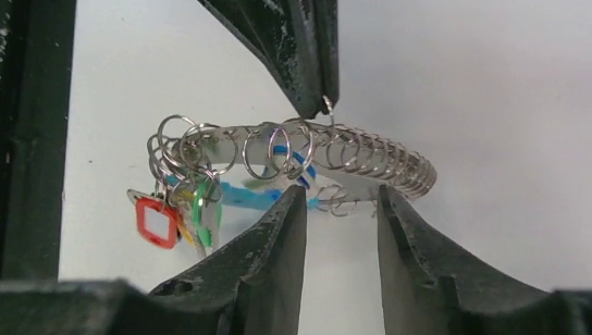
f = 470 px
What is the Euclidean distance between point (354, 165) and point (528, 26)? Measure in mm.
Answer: Approximately 348 mm.
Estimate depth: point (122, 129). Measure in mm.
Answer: Estimated at 327 mm.
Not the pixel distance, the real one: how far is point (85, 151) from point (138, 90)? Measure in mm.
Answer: About 55 mm apart.
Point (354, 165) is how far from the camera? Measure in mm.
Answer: Depth: 201 mm.
